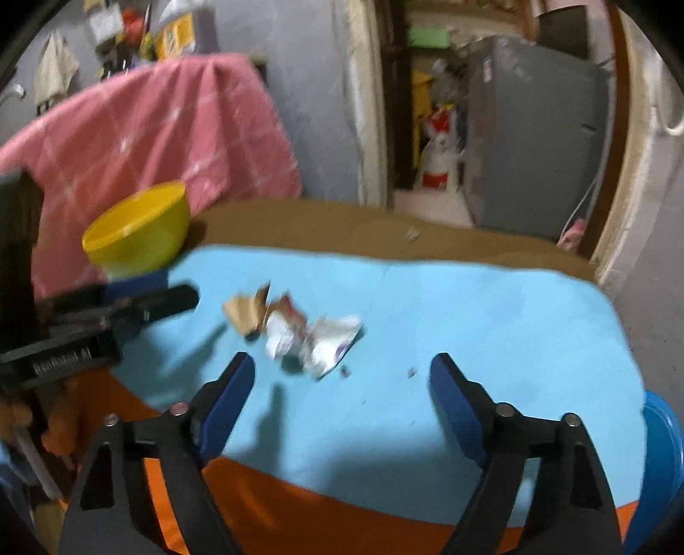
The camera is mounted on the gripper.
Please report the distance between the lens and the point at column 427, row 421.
~4.3 in
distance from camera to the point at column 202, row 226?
~11.0 in
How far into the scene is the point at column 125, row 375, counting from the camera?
~5.5 in
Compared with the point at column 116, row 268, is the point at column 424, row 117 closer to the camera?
No
